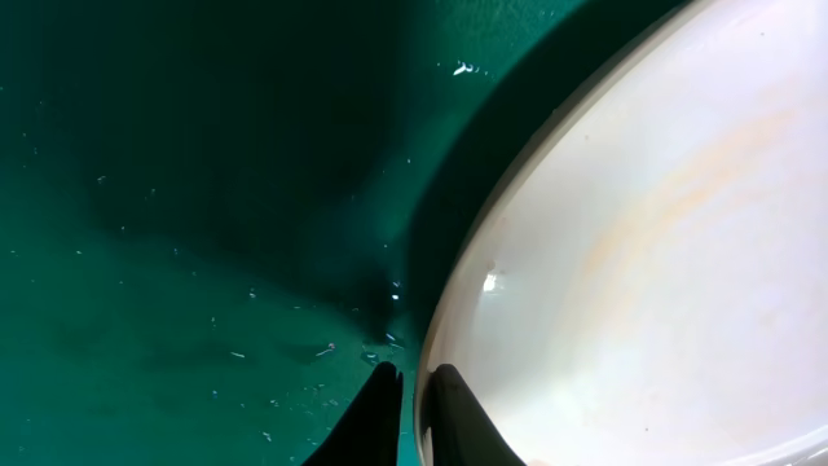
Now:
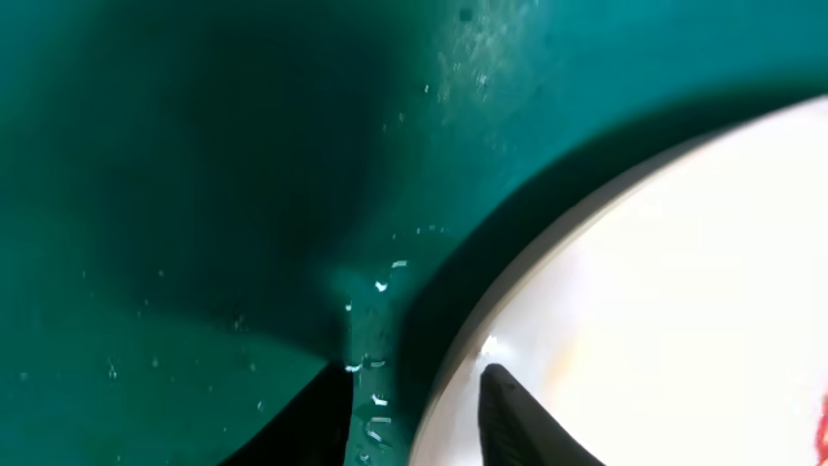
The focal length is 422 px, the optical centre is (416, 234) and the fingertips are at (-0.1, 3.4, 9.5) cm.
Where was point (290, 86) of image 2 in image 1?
out of view
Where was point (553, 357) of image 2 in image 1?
[592, 244]
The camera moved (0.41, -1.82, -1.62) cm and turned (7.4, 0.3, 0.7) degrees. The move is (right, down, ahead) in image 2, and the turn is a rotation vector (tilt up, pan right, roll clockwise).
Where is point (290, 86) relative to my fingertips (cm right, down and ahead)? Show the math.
Same point in image 1: out of view, so can't triangulate
Depth by eye ≈ 7.9 cm
Right of the camera = (x − centre x) × depth / focal length = (290 − 416) × 7.9 / 422 = -2.4 cm
Down from the camera = (y − centre y) × depth / focal length = (86 − 234) × 7.9 / 422 = -2.8 cm
Offset = (right, down, depth) − fingertips = (-2.4, -2.8, 7.9) − (-0.1, 3.4, 9.5) = (-2.3, -6.2, -1.6) cm
Between the fingers? no
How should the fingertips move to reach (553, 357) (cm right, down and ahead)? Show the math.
Same point in image 1: (592, 244)
Lens distortion: small
Corrected for the turn = (592, 244) rotated by (-7.4, -0.3, -0.7) degrees = (592, 297)
Shift in y = 297 − 357 = -60 px
Pixels from centre = 297 − 234 = 63 px
Depth = (focal length × move down − pixels from centre × move ahead) / shift = (422 × (-1.82) − 63 × (-1.62)) / (-60) = (-768.04 − (-102.06)) / (-60) = -665.98 / (-60) = 11.1 cm
Right of the camera = (x − centre x) × depth / focal length = (553 − 416) × 11.1 / 422 = 3.6 cm
Down from the camera = (y − centre y) × depth / focal length = (357 − 234) × 11.1 / 422 = 3.2 cm
Offset = (right, down, depth) − fingertips = (3.6, 3.2, 11.1) − (-0.1, 3.4, 9.5) = (3.7, -0.2, 1.6) cm
Between the fingers? maybe
